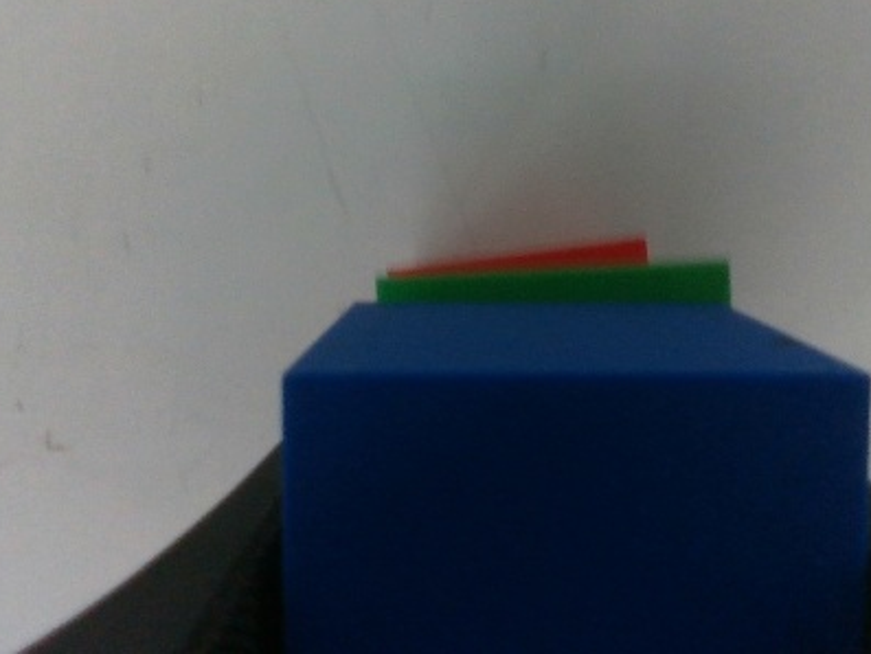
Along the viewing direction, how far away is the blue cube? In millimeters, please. Around 101 mm
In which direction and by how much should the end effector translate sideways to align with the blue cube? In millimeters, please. Right: 3 mm
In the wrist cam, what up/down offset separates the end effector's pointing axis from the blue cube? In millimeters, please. Up: 16 mm
